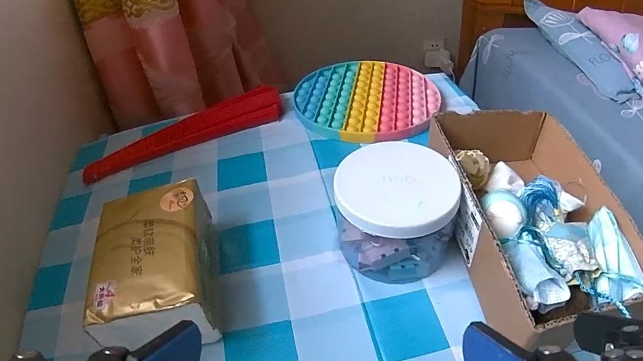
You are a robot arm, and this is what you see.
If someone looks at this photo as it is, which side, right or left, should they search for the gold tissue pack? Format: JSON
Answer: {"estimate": "left"}
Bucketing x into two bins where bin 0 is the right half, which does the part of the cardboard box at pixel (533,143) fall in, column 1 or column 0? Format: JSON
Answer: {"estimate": "column 0"}
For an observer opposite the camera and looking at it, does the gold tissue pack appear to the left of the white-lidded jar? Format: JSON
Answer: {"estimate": "no"}
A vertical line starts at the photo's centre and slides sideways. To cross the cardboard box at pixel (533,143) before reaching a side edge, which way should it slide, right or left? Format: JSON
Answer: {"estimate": "right"}
